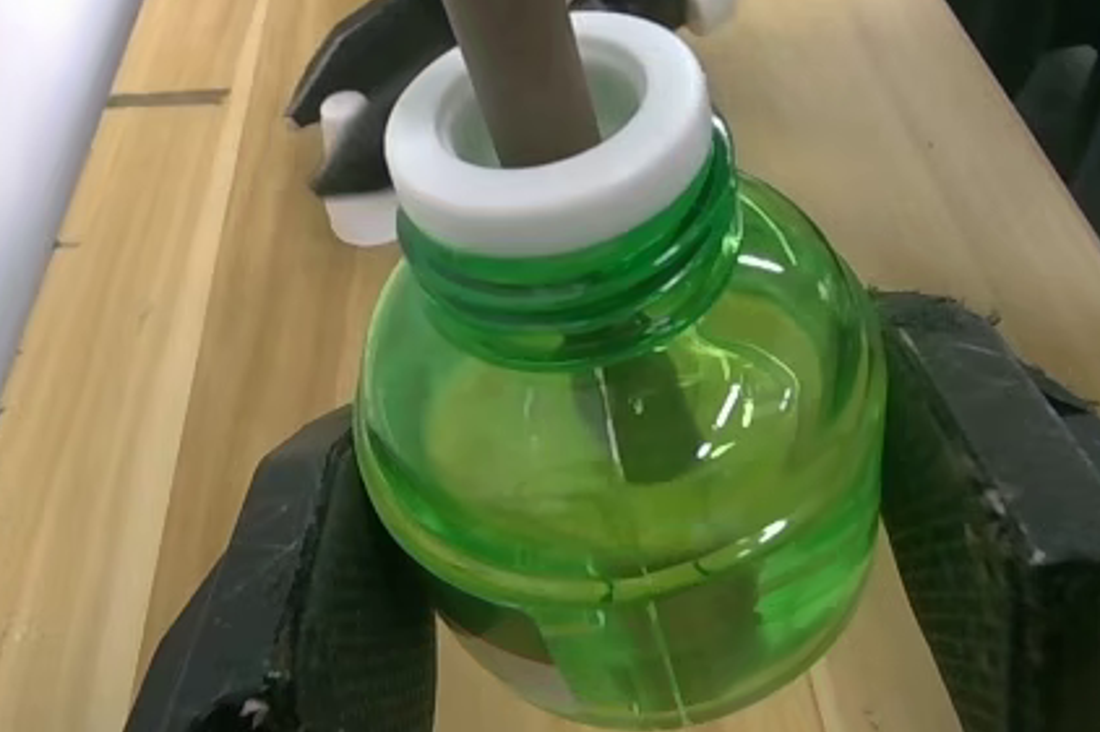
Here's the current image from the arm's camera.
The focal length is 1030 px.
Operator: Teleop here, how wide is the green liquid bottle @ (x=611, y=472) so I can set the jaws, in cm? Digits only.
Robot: 4.1
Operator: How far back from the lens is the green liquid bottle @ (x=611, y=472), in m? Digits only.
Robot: 0.073
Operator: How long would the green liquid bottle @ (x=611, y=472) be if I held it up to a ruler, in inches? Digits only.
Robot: 2.3
